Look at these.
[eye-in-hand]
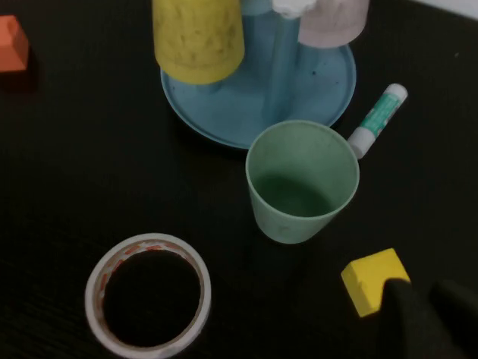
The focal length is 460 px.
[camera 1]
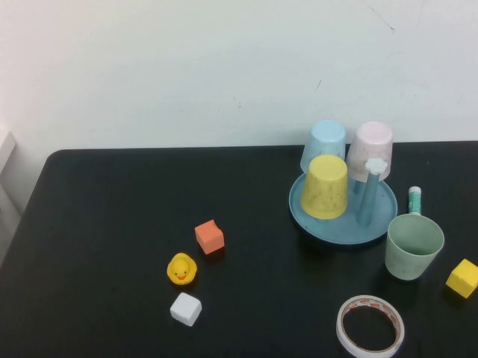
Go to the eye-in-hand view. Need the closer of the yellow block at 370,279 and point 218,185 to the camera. yellow block at 370,279
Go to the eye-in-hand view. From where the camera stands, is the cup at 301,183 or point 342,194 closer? point 342,194
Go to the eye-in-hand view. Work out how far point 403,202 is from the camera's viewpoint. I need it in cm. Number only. 42.9
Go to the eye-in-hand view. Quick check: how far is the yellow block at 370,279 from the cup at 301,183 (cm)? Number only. 10.4
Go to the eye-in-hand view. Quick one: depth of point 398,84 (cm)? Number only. 49.7
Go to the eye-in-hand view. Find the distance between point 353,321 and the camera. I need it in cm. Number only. 37.4
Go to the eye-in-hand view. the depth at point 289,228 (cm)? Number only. 34.1
